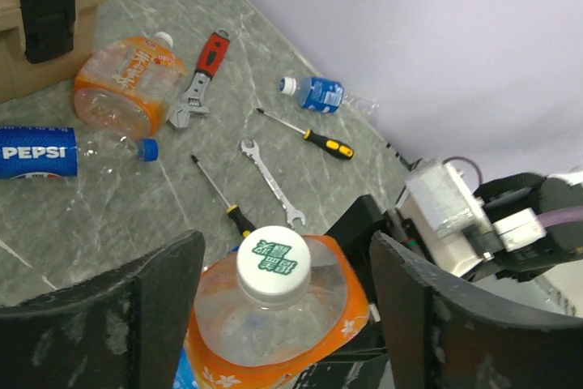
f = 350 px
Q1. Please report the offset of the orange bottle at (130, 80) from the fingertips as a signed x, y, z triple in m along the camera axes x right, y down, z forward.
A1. -0.221, -0.173, 0.316

